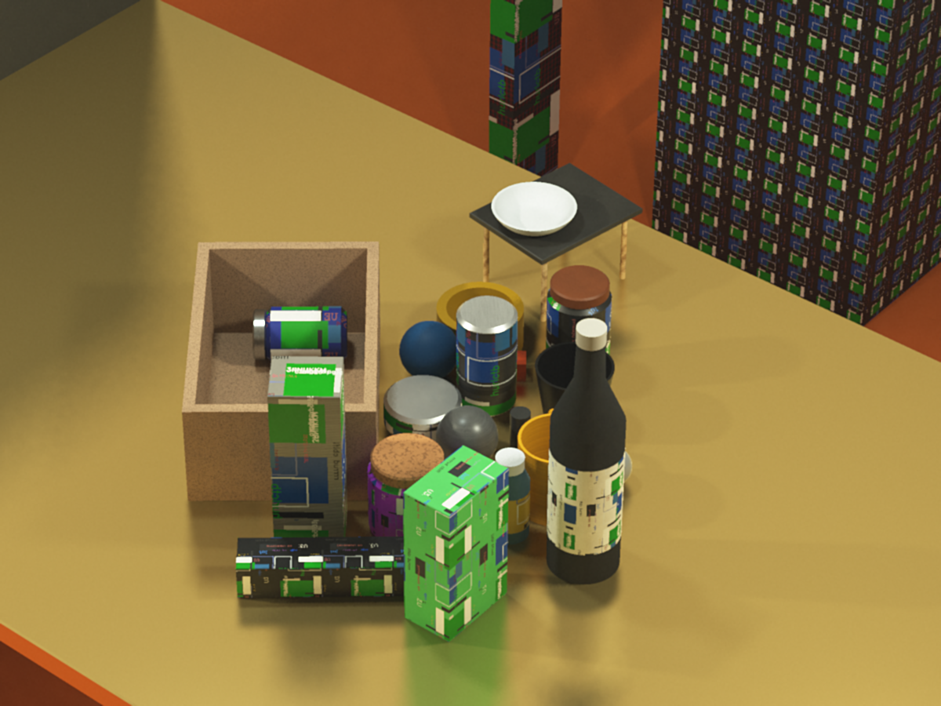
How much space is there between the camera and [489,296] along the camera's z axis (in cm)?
335.3

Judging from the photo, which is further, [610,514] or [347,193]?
[347,193]

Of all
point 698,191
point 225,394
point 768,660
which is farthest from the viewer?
point 698,191

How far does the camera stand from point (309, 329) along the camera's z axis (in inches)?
134.35

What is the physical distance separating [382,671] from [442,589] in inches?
3.99

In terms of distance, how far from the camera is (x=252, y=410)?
319.8 cm

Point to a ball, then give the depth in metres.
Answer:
[467,431], 3.270 metres

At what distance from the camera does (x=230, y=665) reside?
3071 millimetres

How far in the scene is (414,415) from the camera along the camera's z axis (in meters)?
3.329

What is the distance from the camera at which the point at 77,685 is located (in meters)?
3.080

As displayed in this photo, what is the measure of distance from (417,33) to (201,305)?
218.2 centimetres

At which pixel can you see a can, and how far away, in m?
[487,354], 3.324 m

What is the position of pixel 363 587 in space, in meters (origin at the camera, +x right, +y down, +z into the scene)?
(-0.109, 0.237, 3.143)

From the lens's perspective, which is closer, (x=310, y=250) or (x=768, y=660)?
(x=768, y=660)

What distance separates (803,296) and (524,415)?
159.9 centimetres

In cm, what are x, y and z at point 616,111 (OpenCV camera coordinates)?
(24.8, -40.9, 525.8)

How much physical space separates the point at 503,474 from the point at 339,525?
22.0cm

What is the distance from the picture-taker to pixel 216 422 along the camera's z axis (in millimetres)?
3205

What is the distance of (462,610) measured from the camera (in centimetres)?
309.4
